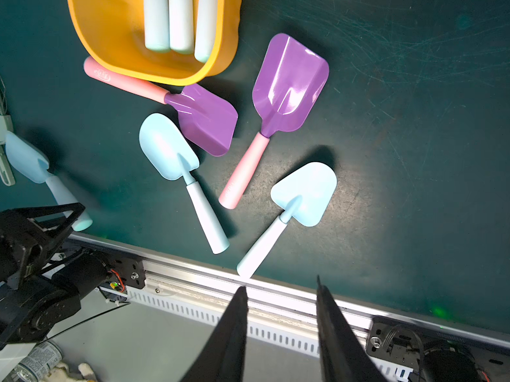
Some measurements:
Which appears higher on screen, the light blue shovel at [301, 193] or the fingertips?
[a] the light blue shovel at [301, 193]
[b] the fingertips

[a] the light blue shovel at [301, 193]

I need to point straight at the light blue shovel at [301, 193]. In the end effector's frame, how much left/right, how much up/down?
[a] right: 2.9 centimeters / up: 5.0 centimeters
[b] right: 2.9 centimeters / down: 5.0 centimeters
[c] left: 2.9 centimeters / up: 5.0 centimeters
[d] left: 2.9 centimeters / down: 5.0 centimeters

[b] right: 2.9 centimeters / down: 5.0 centimeters

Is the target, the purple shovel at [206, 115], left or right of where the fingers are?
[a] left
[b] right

[a] left

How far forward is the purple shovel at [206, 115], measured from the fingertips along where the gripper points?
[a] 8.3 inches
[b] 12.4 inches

[a] 8.3 inches

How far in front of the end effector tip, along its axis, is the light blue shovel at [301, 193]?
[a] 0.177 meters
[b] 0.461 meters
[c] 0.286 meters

[a] 0.177 meters

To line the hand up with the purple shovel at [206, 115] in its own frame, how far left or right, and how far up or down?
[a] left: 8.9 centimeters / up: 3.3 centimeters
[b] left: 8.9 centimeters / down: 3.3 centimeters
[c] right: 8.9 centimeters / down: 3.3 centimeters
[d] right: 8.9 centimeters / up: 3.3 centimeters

[a] left: 8.9 centimeters / up: 3.3 centimeters

